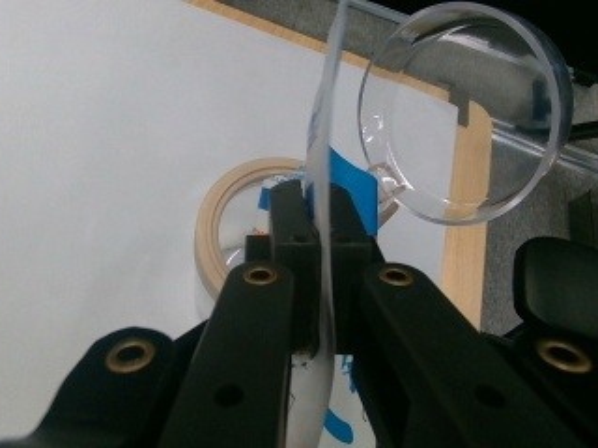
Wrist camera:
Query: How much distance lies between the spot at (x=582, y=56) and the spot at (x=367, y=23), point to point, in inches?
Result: Looks like 25.7 inches.
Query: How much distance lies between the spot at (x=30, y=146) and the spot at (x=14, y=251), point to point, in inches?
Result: Looks like 3.0 inches.
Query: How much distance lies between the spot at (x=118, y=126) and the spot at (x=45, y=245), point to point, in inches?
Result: Looks like 3.9 inches.
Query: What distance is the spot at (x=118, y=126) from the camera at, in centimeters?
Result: 28.5 centimeters, roughly.
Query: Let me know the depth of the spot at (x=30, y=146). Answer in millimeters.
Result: I'd say 263 millimeters.
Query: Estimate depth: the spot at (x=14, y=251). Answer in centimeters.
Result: The camera is 23.4 centimeters from the spot at (x=14, y=251).
